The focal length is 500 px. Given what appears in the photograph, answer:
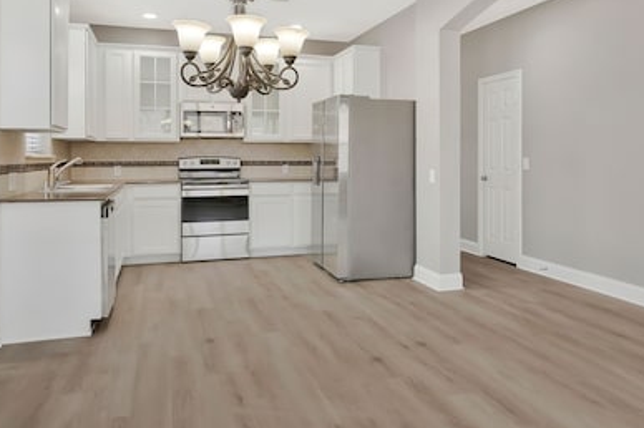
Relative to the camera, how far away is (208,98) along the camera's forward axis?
593cm

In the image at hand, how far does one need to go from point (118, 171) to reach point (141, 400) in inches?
155

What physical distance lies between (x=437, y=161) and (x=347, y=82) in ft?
5.97

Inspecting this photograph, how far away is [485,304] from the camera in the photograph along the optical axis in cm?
418

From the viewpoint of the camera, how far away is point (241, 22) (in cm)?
249

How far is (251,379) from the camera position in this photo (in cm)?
283

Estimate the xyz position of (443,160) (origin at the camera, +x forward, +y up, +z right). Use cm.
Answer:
(453, 50, 110)

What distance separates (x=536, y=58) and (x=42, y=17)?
14.7 feet

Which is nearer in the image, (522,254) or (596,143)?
(596,143)

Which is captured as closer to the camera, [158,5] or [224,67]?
[224,67]

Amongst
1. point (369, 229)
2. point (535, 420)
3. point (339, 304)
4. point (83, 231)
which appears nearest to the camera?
point (535, 420)

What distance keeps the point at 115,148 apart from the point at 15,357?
3310mm

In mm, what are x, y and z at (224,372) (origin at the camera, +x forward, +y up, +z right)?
(2912, -877, -550)

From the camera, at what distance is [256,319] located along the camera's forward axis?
3817mm

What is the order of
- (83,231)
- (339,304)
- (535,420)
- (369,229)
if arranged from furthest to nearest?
(369,229), (339,304), (83,231), (535,420)

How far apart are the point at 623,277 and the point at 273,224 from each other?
3.52m

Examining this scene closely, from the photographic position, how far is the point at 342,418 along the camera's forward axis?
7.96ft

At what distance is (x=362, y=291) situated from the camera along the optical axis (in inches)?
181

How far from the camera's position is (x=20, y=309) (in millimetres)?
3274

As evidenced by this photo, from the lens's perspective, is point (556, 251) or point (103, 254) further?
point (556, 251)

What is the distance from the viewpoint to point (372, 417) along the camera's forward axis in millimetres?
2440

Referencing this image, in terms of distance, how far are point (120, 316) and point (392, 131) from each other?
293 centimetres

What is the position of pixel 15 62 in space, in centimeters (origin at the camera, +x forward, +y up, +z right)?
(306, 98, -197)
